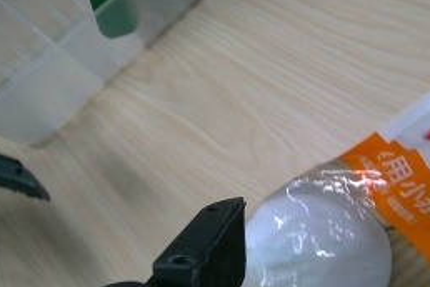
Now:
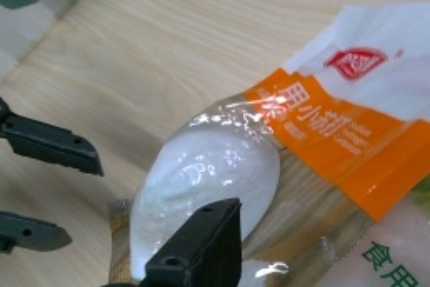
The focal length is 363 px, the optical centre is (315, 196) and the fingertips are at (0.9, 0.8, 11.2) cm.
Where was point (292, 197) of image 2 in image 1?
out of view
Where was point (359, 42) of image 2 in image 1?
out of view
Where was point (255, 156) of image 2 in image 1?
[359, 230]
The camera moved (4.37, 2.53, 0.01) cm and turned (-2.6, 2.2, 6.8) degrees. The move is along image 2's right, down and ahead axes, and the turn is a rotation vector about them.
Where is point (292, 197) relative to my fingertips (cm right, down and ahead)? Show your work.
Match in image 1: out of view, so can't triangulate
Estimated depth ≈ 14.5 cm
Right of the camera = (x - centre x) · depth / focal length = (292 - 315) · 14.5 / 363 = -0.9 cm
Down from the camera = (y - centre y) · depth / focal length = (197 - 196) · 14.5 / 363 = 0.0 cm
Offset = (right, down, depth) - fingertips = (-0.9, 0.0, 14.5) - (0.9, 0.8, 11.2) = (-1.8, -0.8, 3.3) cm
Between the fingers? no
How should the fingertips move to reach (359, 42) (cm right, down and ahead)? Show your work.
Match in image 1: out of view, so can't triangulate
Estimated depth ≈ 20.3 cm
Right of the camera = (x - centre x) · depth / focal length = (359 - 315) · 20.3 / 363 = 2.5 cm
Down from the camera = (y - centre y) · depth / focal length = (42 - 196) · 20.3 / 363 = -8.6 cm
Offset = (right, down, depth) - fingertips = (2.5, -8.6, 20.3) - (0.9, 0.8, 11.2) = (1.6, -9.4, 9.1) cm
Between the fingers? no
